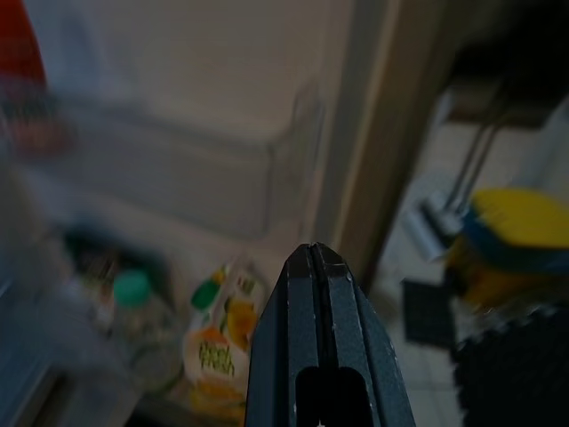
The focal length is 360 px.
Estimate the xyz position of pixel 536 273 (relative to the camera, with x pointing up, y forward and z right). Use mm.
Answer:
(-141, 843, 601)

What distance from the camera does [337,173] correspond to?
0.313 meters

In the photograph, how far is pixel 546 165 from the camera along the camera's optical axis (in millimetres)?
951

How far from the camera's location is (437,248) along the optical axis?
3.509ft

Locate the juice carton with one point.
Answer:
[216, 358]

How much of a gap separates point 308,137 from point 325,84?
46 millimetres

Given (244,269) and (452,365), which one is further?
(452,365)

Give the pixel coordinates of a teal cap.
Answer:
[132, 294]

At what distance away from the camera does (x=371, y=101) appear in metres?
0.273

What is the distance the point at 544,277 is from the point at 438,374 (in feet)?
1.132

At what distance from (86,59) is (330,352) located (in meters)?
0.315

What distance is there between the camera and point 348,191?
0.318 metres

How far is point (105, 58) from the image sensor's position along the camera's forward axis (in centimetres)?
28.4

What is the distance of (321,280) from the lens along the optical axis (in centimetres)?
8.4

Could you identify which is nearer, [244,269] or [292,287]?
[292,287]

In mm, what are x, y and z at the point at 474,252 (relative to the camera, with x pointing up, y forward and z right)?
(-96, 903, 483)

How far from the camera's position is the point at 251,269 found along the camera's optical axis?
0.404 m

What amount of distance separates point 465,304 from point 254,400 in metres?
1.023

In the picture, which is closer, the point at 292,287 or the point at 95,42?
the point at 292,287
